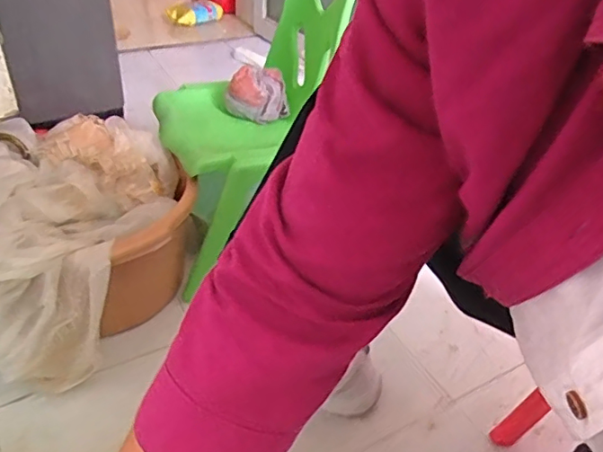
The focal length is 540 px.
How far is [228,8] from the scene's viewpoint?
7.205ft

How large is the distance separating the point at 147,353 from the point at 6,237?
0.274m

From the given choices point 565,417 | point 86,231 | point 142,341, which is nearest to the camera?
point 565,417

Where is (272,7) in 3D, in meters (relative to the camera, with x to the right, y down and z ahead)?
(-0.106, -0.823, 2.022)

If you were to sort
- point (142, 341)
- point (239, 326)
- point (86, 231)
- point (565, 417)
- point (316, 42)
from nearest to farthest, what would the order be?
point (565, 417)
point (239, 326)
point (86, 231)
point (142, 341)
point (316, 42)

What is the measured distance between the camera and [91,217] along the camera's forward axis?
2.573ft

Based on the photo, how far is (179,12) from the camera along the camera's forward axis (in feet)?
6.695

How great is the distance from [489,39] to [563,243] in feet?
0.318

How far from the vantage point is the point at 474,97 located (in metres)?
0.202

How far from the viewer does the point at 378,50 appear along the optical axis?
0.252 meters

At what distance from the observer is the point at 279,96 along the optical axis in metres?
1.011

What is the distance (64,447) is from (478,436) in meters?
0.571

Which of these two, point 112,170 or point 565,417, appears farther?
point 112,170

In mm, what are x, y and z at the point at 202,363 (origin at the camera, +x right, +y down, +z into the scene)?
(-55, 76, 303)

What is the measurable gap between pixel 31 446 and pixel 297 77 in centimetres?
74.7

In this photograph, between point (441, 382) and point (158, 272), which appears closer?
point (441, 382)

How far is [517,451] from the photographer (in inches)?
29.92

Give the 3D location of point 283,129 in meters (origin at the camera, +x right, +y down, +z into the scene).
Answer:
(-0.032, -0.177, 0.990)

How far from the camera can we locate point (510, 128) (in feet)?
0.680

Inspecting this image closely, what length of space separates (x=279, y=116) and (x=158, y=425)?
0.780 metres

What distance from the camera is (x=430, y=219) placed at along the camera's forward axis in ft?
0.897

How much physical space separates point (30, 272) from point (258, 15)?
1.605m

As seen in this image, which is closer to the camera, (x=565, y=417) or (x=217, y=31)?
(x=565, y=417)
